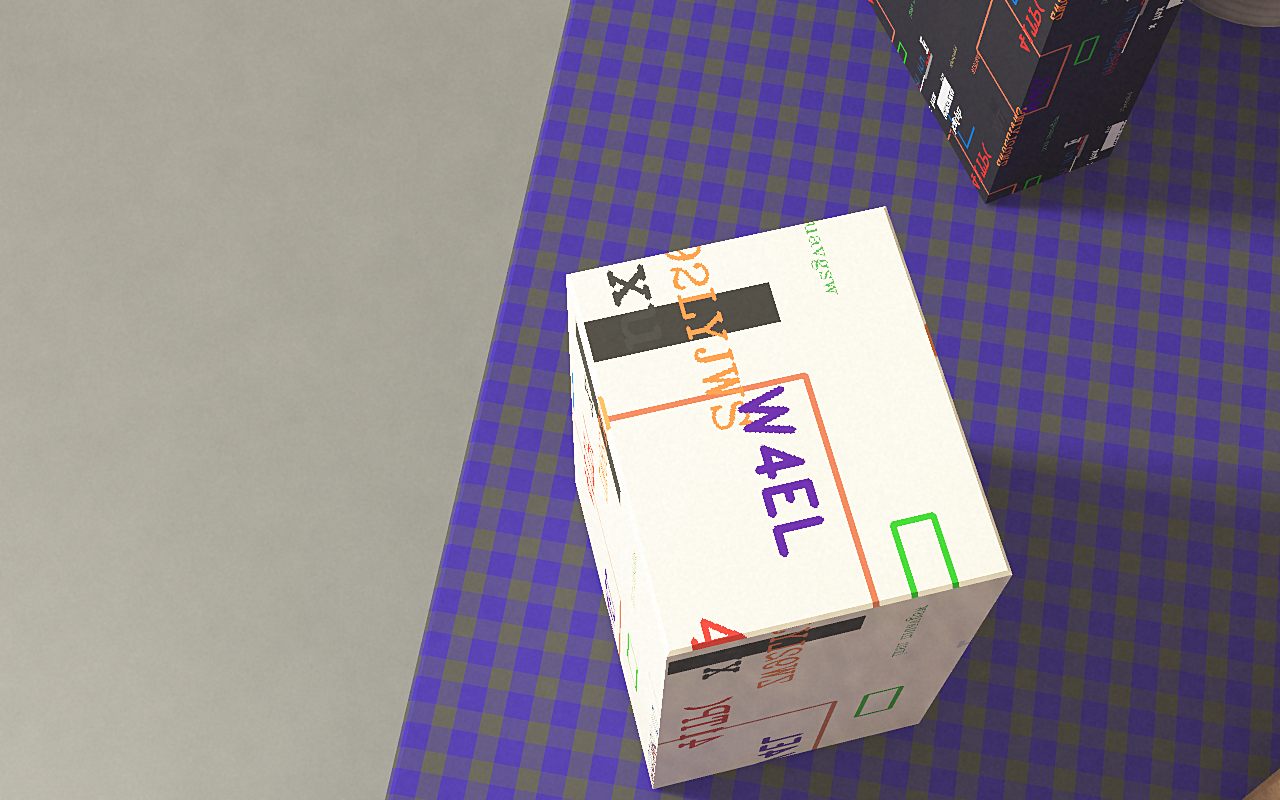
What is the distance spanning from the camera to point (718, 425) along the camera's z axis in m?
0.352

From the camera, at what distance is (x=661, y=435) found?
35.1 centimetres

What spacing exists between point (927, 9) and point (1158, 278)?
0.306 ft

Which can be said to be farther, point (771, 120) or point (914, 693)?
point (771, 120)

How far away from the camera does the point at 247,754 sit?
4.202 feet

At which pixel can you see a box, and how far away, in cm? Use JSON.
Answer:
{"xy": [775, 493], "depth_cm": 34.6}

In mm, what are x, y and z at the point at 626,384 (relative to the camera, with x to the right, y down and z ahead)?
(-3, -3, 355)

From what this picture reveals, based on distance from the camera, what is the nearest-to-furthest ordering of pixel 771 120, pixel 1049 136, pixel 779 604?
pixel 779 604 → pixel 1049 136 → pixel 771 120

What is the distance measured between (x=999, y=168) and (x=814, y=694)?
16.4 cm

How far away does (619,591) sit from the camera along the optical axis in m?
0.407

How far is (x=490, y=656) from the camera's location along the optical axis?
45.0 centimetres

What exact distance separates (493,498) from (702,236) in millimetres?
91

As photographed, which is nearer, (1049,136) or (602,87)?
(1049,136)

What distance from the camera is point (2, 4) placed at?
4.992 ft

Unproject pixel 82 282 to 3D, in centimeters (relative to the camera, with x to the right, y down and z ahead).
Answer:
(-42.3, -8.9, 142.2)

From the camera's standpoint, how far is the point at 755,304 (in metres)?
0.362

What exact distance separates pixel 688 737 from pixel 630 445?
0.080 metres

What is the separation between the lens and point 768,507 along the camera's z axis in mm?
345
